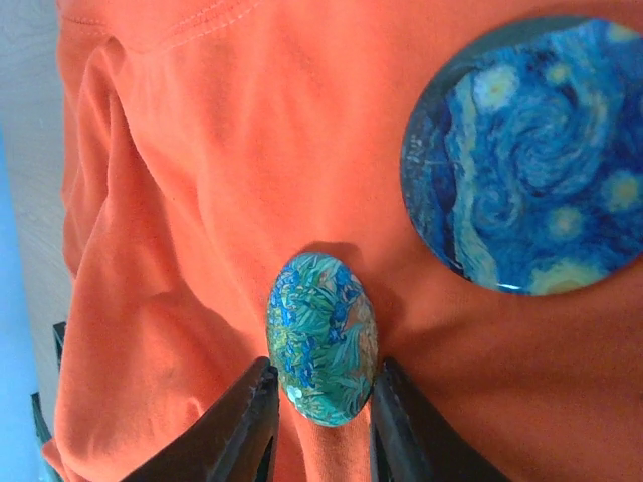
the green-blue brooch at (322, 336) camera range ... 83 millimeters
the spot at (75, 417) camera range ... 149 millimeters
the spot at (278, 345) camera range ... 90 millimeters
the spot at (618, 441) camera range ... 62 millimeters
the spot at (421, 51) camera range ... 76 millimeters
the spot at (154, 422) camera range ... 138 millimeters
